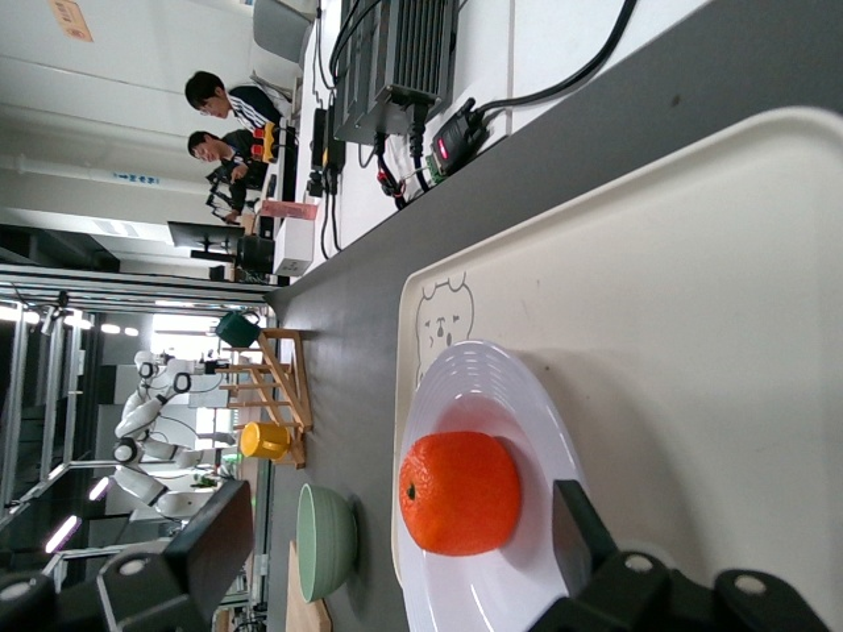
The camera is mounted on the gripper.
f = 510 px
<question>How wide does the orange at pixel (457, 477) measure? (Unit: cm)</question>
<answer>6.7</answer>
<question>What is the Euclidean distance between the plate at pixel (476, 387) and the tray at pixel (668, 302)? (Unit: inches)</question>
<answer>4.9</answer>
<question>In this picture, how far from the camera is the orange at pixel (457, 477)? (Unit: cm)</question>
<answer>26.8</answer>
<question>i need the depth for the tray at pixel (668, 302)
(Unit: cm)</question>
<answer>20.3</answer>
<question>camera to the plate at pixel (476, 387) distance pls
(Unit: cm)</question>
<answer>29.7</answer>
